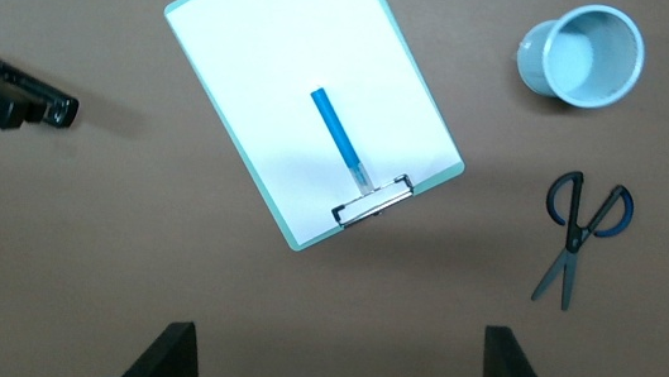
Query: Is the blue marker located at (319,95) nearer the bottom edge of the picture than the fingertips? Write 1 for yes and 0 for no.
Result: 0.
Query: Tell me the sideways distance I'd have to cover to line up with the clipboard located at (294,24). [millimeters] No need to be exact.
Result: Left by 76 millimetres.
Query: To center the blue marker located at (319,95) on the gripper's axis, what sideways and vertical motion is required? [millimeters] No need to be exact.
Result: Left by 48 millimetres, then up by 87 millimetres.
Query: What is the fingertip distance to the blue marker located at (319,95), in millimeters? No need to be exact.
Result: 391 millimetres.
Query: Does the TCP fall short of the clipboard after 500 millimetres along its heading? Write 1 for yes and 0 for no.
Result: 0
